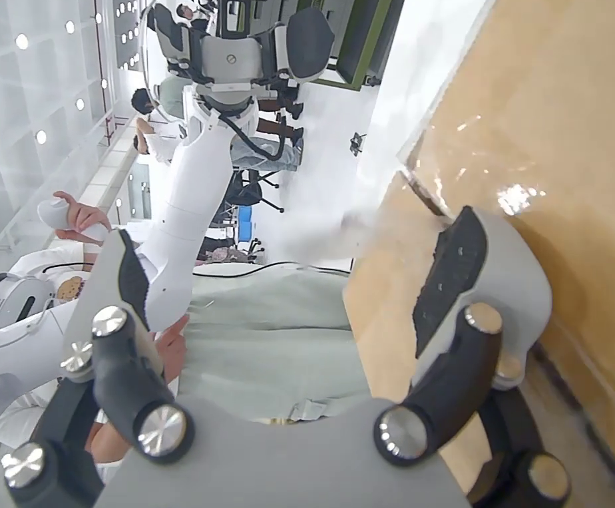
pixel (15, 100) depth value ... 3.96 m
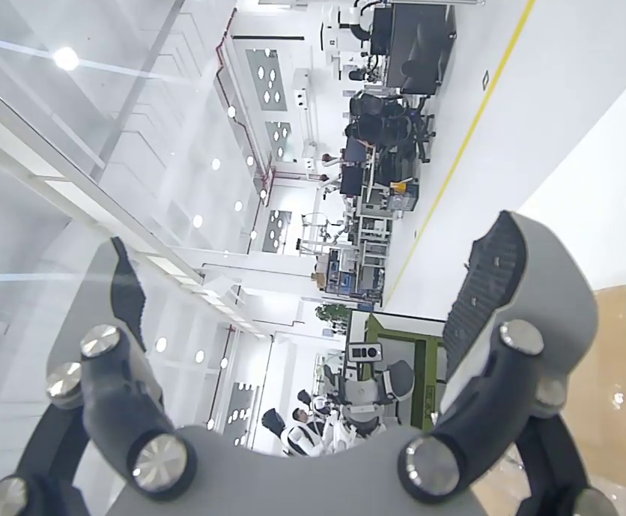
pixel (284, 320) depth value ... 6.89 m
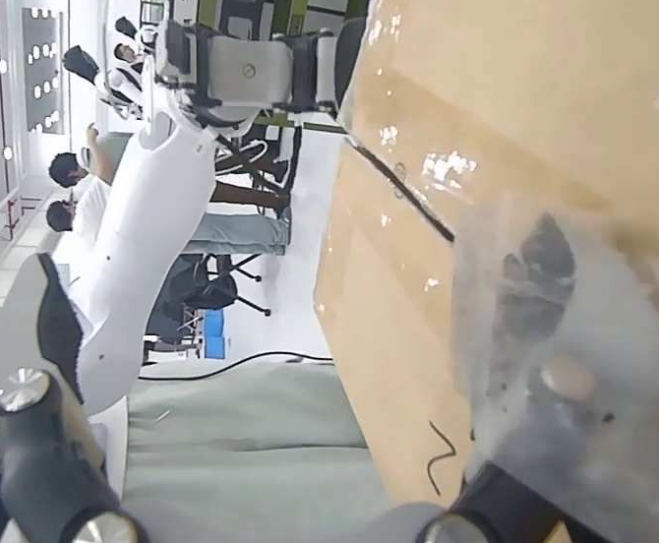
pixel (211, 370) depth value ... 0.80 m
